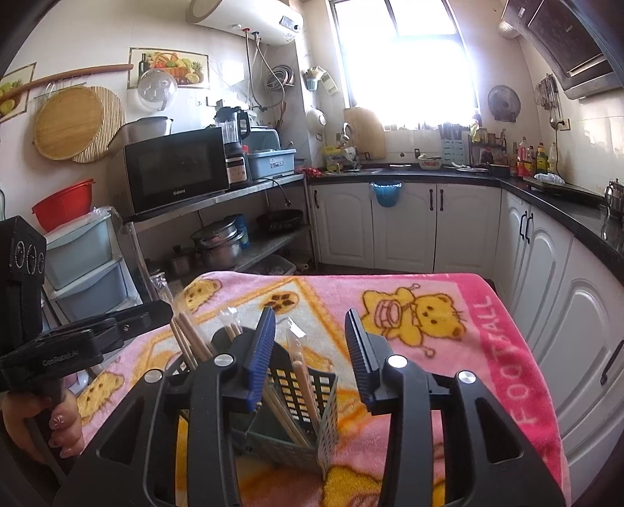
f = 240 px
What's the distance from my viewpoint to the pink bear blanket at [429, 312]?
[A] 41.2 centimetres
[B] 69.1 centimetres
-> A
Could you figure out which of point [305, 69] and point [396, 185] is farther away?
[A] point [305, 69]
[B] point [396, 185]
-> A
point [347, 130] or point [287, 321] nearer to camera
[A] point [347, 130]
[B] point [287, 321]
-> B
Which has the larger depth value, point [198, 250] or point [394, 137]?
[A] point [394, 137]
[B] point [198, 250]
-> A
